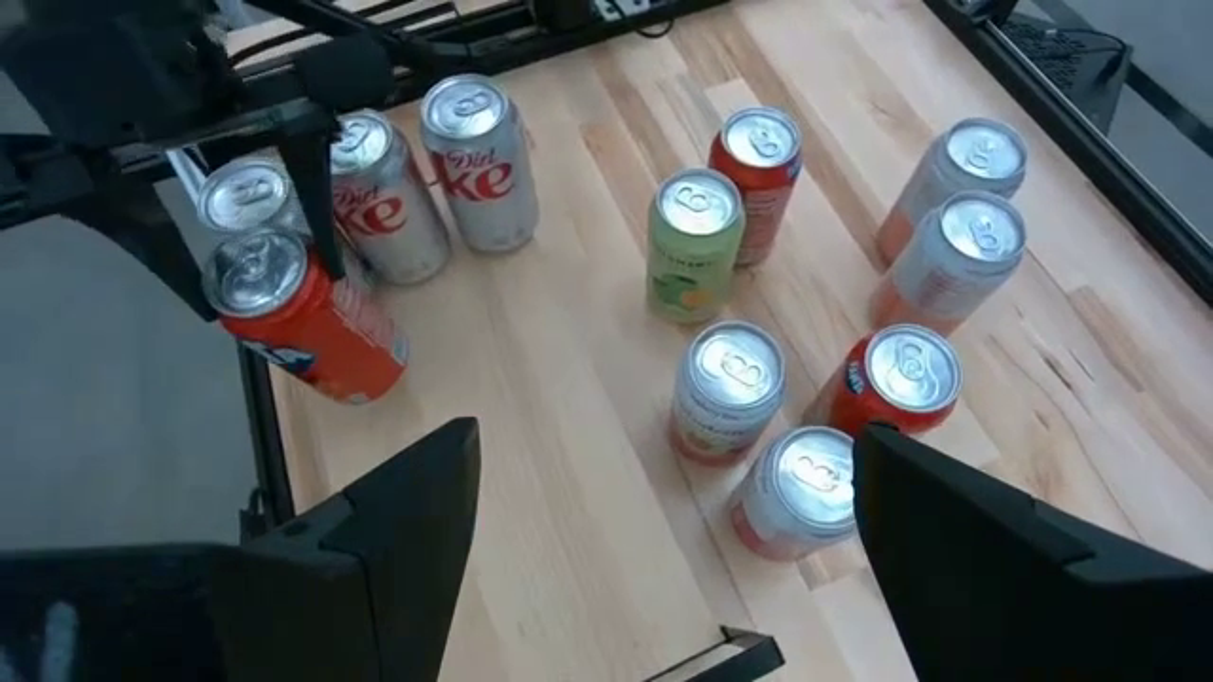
The green can located at (696,216) width? Use cm. Tell me briefly.
6.1 centimeters
How long is the red canned beverage located at (306,319) in actual size? Use cm. Tell me briefly.
Approximately 12.8 centimeters.
Which one is less deep in the scene, the red canned beverage located at (306,319) or the green can located at (696,216)? Answer in a sentence.
That would be the red canned beverage.
